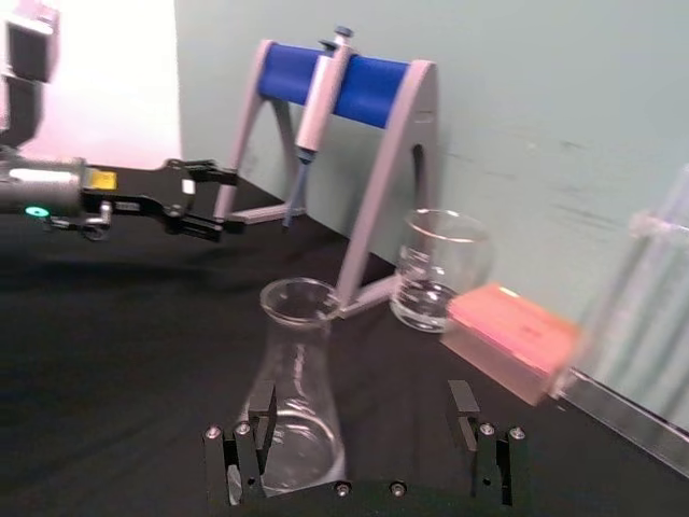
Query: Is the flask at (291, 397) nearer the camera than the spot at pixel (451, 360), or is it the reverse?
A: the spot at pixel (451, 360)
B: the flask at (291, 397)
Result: B: the flask at (291, 397)
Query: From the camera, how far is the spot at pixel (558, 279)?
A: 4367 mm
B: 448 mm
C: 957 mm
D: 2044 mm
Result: B: 448 mm
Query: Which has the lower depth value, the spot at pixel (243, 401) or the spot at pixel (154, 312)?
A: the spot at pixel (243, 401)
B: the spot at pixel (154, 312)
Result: A: the spot at pixel (243, 401)
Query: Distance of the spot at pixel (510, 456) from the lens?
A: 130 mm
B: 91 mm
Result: A: 130 mm
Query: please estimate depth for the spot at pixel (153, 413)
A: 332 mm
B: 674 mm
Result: A: 332 mm
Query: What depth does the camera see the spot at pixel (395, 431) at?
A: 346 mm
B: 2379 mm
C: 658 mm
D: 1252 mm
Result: A: 346 mm
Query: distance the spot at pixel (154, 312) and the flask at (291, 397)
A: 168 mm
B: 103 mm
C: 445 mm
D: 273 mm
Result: D: 273 mm
